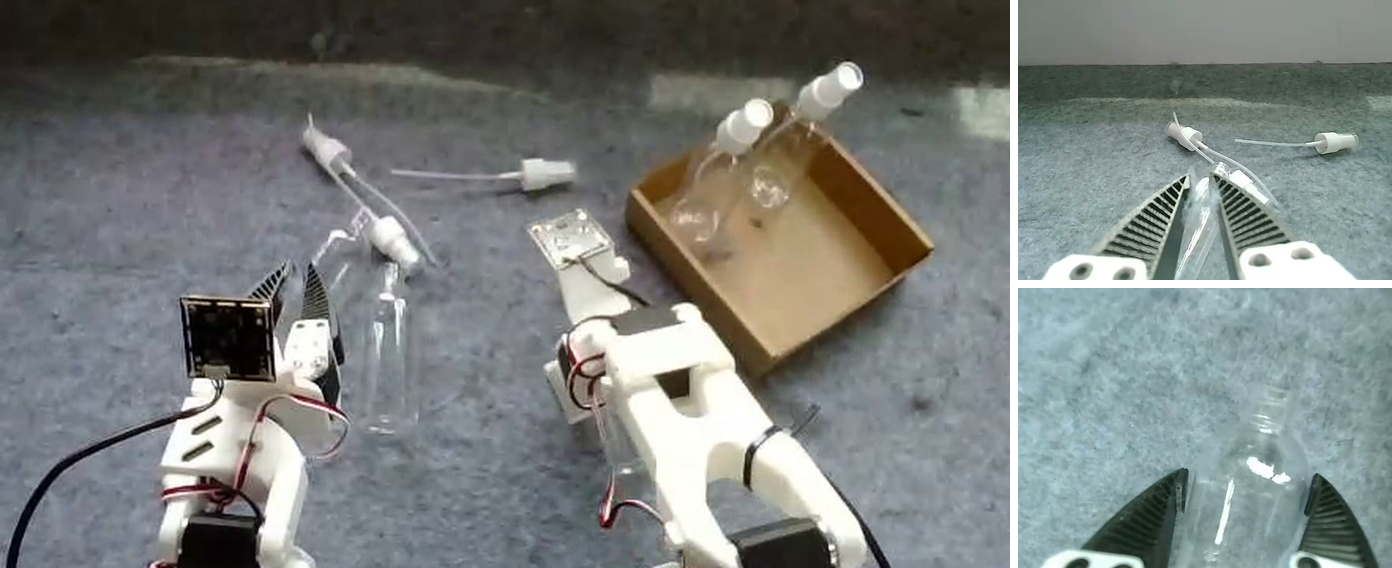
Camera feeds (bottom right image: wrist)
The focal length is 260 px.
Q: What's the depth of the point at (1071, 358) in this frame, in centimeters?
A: 10.8 cm.
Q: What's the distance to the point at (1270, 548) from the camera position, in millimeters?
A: 125 mm.
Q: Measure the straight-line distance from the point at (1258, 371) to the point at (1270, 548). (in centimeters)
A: 8.3 cm.
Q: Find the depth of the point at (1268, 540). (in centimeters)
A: 12.4 cm.
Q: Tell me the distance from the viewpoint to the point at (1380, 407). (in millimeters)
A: 113 mm.
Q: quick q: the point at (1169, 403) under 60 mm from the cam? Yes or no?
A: No.
